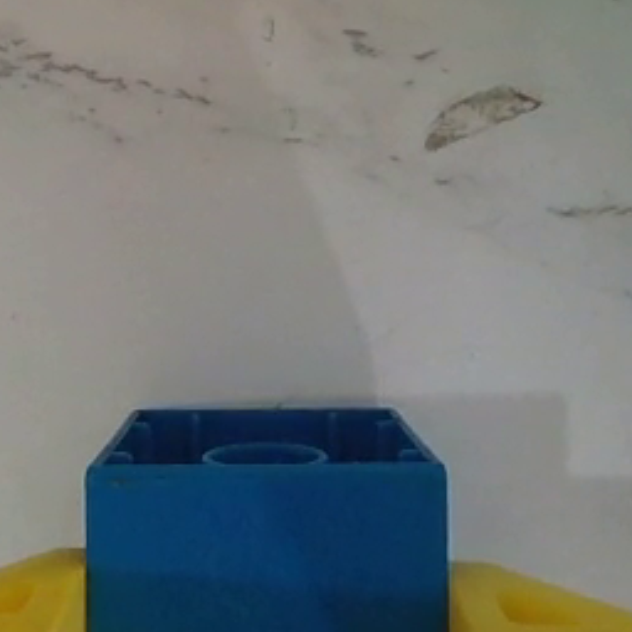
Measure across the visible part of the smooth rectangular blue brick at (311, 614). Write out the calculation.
Actual size ≈ 3.0 cm
Endpoints: (90, 614), (445, 614)
Size in the image = 445 − 90 = 355 px
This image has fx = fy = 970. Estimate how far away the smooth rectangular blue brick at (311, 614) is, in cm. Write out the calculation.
Distance from the camera = focal length × actual size / size in the image = 970 × 3.0 / 355 = 8.2 cm
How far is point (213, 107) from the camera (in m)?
0.117
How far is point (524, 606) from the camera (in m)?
0.080
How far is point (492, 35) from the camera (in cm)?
11.8
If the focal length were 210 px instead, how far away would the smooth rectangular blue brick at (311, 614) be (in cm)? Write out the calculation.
Distance from the camera = focal length × actual size / size in the image = 210 × 3.0 / 355 = 1.8 cm
